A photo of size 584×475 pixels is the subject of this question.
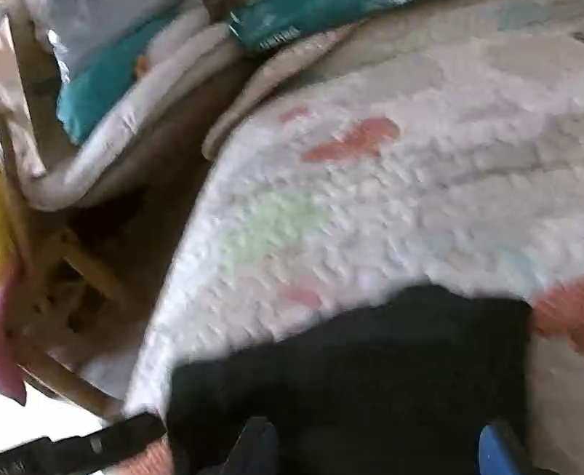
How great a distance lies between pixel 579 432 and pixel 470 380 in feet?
0.216

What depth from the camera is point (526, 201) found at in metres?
0.275

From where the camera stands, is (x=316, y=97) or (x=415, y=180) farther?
(x=316, y=97)

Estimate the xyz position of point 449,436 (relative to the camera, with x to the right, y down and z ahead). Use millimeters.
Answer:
(66, 85, 169)

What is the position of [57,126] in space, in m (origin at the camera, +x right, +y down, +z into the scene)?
(-0.475, -0.236, 0.795)

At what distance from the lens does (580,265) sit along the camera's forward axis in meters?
0.226

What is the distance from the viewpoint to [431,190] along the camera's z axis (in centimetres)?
32.6

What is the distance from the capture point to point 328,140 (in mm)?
428

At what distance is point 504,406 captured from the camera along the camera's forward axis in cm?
17.2

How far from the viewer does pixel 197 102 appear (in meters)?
0.619

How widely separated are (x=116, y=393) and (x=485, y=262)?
2.983 ft

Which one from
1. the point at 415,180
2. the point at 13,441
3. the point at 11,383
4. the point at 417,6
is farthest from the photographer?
the point at 13,441

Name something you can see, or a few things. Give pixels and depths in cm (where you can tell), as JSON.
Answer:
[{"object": "heart-patterned quilt", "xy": [526, 188], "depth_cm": 28.1}, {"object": "black pants", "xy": [381, 464]}]

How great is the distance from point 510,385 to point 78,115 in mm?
748

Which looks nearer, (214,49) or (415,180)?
(415,180)

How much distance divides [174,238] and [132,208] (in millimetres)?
323

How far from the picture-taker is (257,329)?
314 mm

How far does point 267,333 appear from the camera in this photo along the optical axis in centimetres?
30.7
